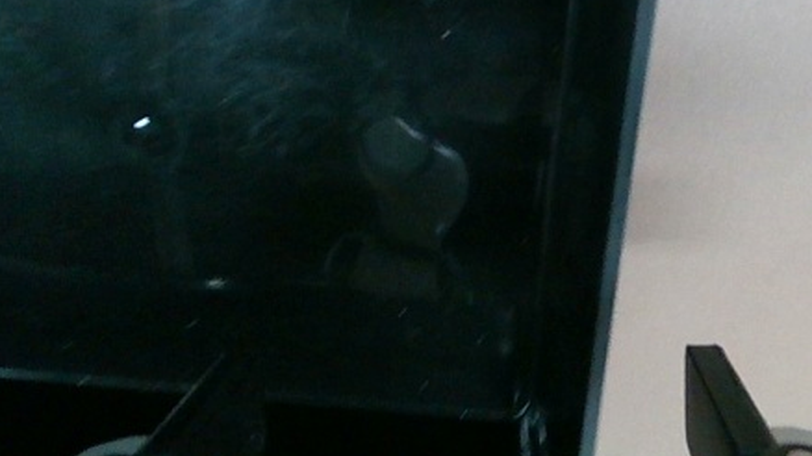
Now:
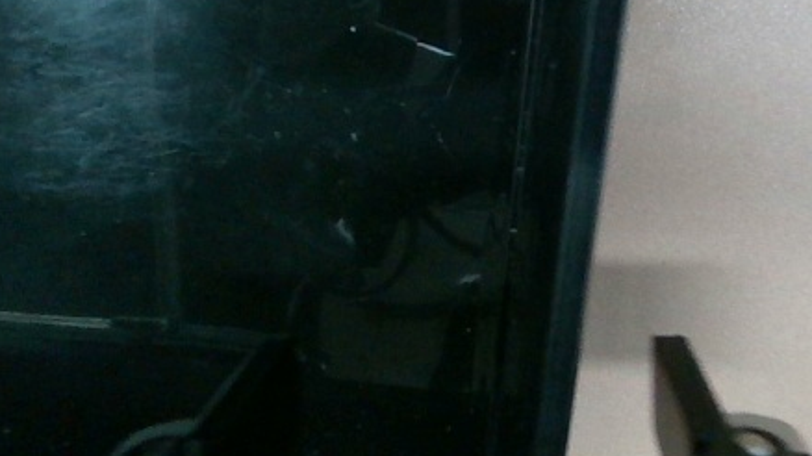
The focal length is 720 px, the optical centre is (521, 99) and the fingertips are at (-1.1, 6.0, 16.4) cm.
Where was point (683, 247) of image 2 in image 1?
[680, 162]
